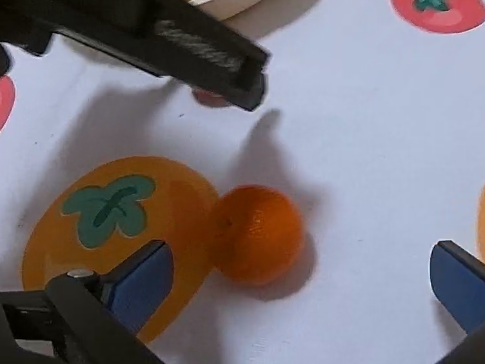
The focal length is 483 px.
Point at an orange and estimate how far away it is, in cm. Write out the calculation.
Location: (259, 244)
Opposite edges: (257, 286), (259, 186)
Apparent span = √((259 - 257)² + (286 - 186)²) = 100 px
True span ≈ 3.6 cm
Distance = focal length · true span / apparent span = 483 · 3.6 / 100 = 17.4 cm
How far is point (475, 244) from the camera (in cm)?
17.9
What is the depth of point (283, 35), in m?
0.263
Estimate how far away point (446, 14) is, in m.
0.265
